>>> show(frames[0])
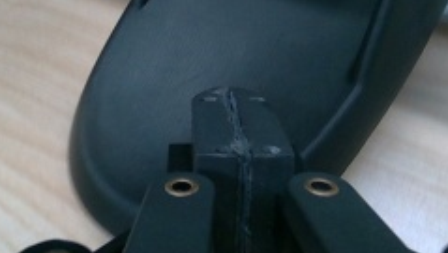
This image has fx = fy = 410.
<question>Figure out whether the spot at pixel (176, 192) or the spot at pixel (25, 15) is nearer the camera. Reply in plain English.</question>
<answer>In this photo, of the spot at pixel (25, 15) and the spot at pixel (176, 192), the one closer to the camera is the spot at pixel (176, 192).</answer>
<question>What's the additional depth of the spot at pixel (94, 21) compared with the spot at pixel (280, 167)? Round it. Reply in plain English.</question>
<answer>Relative to the camera, the spot at pixel (94, 21) is deeper than the spot at pixel (280, 167) by 11 cm.</answer>
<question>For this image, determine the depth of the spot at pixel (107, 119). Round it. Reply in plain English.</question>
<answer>The z-distance from the camera to the spot at pixel (107, 119) is 15 cm.</answer>
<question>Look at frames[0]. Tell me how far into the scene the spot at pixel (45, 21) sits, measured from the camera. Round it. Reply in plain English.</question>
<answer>Measured from the camera, the spot at pixel (45, 21) is 19 cm away.</answer>
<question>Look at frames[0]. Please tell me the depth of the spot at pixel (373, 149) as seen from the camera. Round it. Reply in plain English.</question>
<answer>Seen from the camera, the spot at pixel (373, 149) lies at a depth of 14 cm.</answer>
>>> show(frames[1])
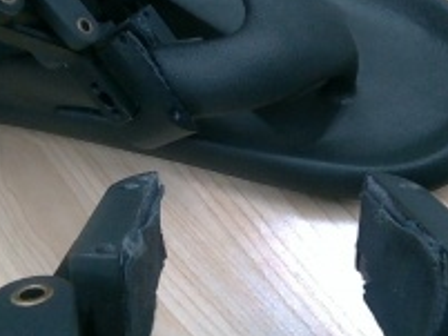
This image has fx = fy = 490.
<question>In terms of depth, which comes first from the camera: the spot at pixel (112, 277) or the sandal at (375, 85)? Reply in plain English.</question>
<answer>The spot at pixel (112, 277) and the sandal at (375, 85) differ in depth, and the closer of them is the spot at pixel (112, 277).</answer>
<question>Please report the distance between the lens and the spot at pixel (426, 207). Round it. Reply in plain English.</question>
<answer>From where the picture was taken, the spot at pixel (426, 207) is about 9 cm away.</answer>
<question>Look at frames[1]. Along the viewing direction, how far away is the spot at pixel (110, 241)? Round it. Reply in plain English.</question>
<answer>The estimated depth of the spot at pixel (110, 241) from the camera is 7 cm.</answer>
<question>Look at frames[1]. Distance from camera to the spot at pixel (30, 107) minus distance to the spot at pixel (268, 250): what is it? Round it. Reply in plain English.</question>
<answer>How much farther the spot at pixel (30, 107) is than the spot at pixel (268, 250) from the camera: 4 cm.</answer>
